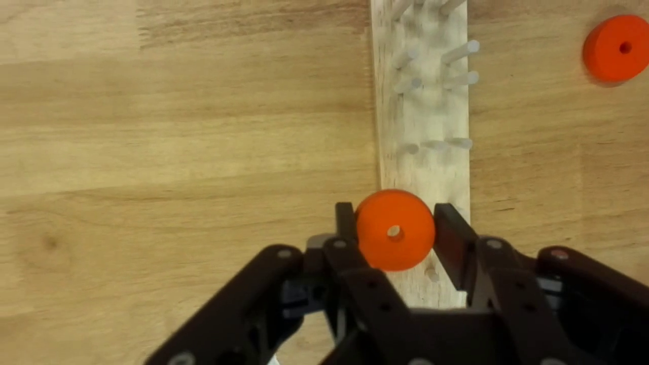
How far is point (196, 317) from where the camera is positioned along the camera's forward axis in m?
0.091

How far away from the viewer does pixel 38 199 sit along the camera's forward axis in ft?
0.751

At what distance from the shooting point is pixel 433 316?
0.309 feet

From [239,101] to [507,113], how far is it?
0.540 ft

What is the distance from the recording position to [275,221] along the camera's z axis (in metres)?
0.237

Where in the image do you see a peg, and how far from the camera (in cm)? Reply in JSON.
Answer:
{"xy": [431, 274], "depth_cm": 23.8}

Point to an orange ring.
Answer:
(398, 253)

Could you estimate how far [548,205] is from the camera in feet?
0.791

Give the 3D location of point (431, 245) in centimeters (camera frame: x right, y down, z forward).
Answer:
(4.5, 2.7, 16.1)

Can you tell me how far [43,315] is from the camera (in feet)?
0.794

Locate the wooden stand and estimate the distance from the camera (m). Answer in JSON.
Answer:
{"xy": [423, 178], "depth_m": 0.226}

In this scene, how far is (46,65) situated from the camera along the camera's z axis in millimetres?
216

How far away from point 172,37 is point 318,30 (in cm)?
8.5

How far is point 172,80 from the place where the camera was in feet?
0.721

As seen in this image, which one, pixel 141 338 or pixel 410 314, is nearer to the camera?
pixel 410 314

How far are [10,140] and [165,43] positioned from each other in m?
0.110

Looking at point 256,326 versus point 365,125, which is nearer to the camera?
point 256,326

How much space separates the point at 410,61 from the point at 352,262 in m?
0.143

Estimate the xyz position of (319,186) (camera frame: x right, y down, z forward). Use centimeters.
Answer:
(-0.4, 0.2, 23.4)

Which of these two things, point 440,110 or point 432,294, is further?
point 432,294
